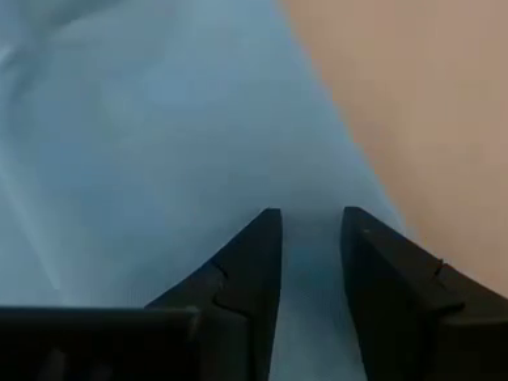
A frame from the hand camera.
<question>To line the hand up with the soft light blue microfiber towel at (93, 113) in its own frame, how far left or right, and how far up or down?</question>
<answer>61 mm left, then 25 mm up</answer>
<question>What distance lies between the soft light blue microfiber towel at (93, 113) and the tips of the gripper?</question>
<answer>69 mm</answer>
